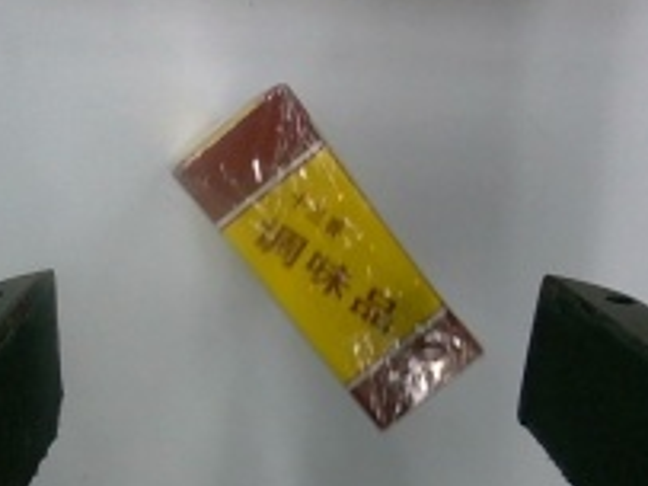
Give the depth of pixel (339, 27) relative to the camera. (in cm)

23.8 cm

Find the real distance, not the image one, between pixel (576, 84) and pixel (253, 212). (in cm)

13.0 cm

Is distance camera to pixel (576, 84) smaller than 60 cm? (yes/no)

yes

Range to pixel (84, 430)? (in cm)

23.3 cm

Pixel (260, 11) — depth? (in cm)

23.1 cm

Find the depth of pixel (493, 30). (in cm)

25.2 cm

